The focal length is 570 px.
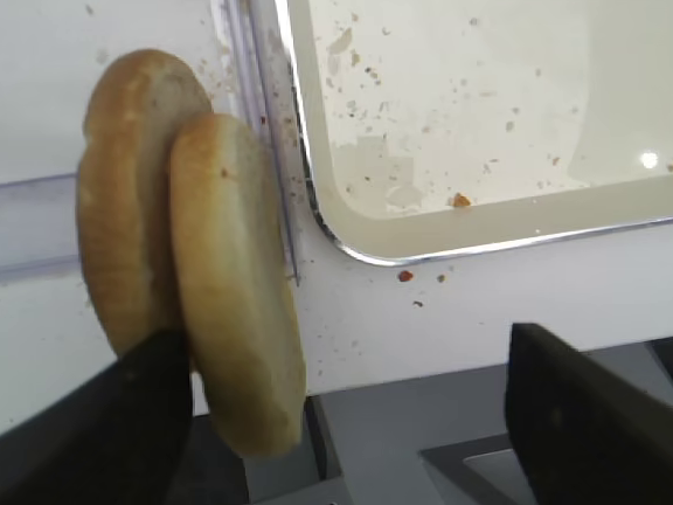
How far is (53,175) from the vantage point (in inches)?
7.94

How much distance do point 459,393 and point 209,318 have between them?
425mm

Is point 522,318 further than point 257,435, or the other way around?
point 522,318

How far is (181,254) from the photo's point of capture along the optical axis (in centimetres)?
12.1

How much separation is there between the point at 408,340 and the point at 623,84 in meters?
0.126

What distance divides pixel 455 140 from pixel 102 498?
6.53 inches

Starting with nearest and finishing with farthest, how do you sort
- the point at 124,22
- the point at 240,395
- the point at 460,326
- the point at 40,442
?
1. the point at 40,442
2. the point at 240,395
3. the point at 124,22
4. the point at 460,326

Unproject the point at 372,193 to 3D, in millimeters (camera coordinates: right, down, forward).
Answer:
(13, -22, 212)

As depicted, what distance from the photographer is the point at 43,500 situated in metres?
0.067

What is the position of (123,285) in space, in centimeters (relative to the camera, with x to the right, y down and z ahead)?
(-4.4, 0.7, 12.1)

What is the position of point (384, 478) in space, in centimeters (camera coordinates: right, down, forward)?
(3.8, 17.8, 45.8)

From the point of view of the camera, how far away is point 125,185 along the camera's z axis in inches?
4.60

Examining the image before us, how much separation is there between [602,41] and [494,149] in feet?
0.172

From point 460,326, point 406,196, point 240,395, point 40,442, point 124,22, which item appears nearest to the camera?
point 40,442

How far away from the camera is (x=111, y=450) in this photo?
0.086 m

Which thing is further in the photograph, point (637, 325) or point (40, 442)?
point (637, 325)

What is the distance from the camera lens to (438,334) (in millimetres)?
234

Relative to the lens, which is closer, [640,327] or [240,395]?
[240,395]

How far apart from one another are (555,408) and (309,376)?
0.486 feet

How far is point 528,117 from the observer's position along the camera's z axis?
208 millimetres

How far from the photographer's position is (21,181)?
201 mm

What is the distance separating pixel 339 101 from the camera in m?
0.201

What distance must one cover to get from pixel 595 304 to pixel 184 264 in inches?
7.14
